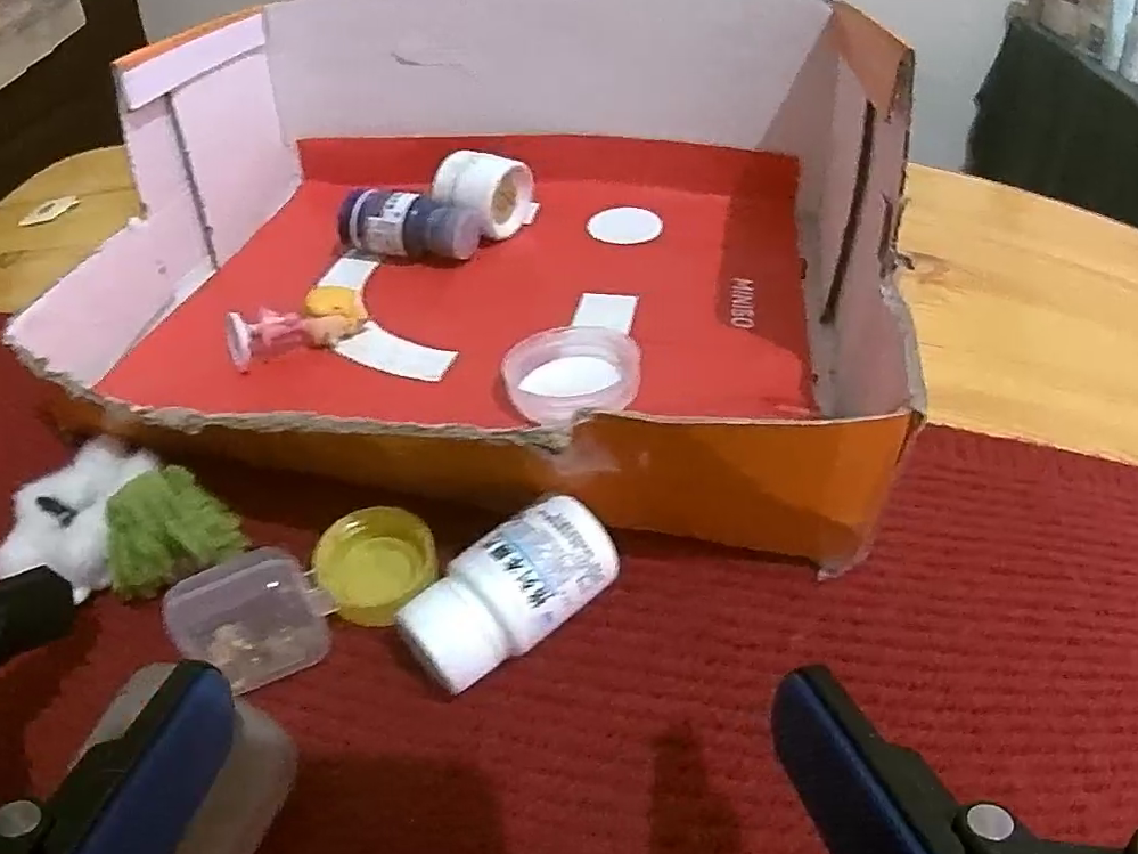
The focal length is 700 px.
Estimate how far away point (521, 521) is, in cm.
15.4
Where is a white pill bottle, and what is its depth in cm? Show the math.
Location: (546, 562)
Endpoints: (420, 661), (598, 520)
Apparent span = √((598 − 420)² + (661 − 520)²) = 227 px
Physical span ≈ 4.9 cm
Distance = focal length × physical span / apparent span = 700 × 4.9 / 227 = 15.1 cm
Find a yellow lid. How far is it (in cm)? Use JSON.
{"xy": [375, 556], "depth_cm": 17.4}
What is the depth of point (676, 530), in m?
0.168
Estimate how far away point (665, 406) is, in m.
0.200
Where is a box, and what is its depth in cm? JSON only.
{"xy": [754, 120], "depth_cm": 26.1}
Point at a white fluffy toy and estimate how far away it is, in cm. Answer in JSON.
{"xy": [58, 531], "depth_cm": 17.8}
